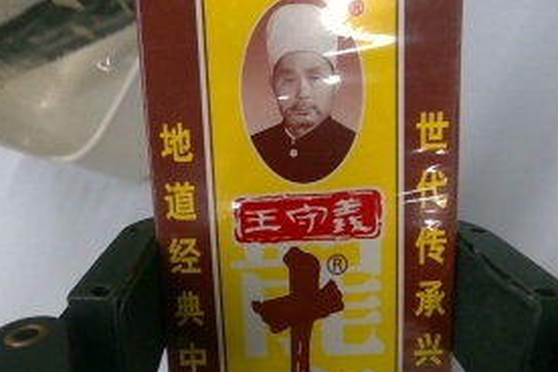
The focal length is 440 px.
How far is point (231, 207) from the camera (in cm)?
7.6
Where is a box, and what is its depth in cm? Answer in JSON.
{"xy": [298, 231], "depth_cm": 7.6}
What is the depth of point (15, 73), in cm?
24.9
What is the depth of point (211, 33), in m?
0.07
